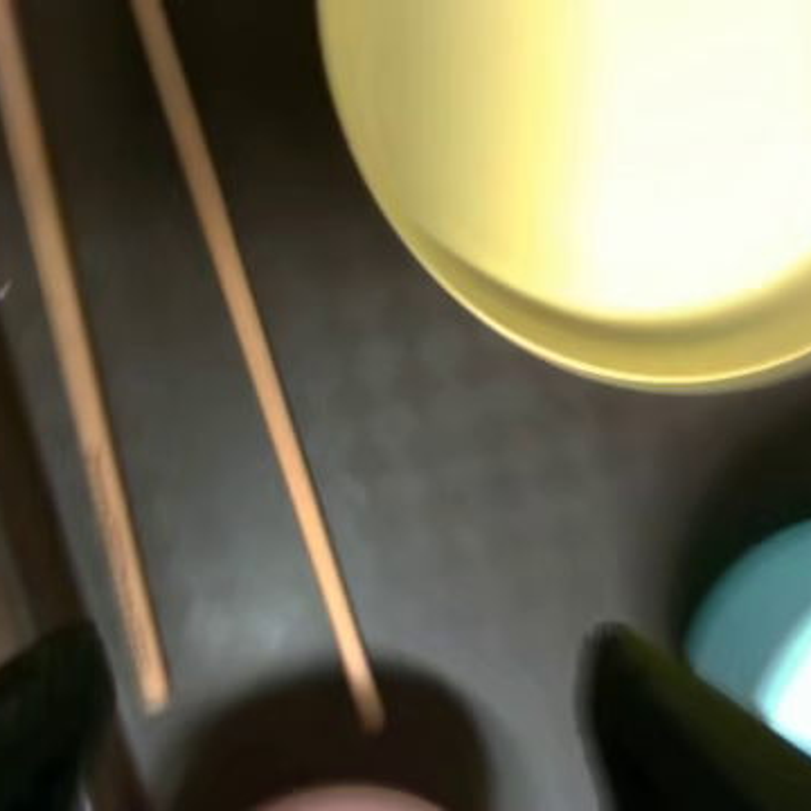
* **the yellow plate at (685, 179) camera depth (m):** 0.19
* **the chopstick at (16, 68) alignment move from the gripper axis (m; count right and up as positive):** -0.07, 0.07
* **finger alignment to the yellow plate (m; count right and up as positive):** 0.09, 0.04
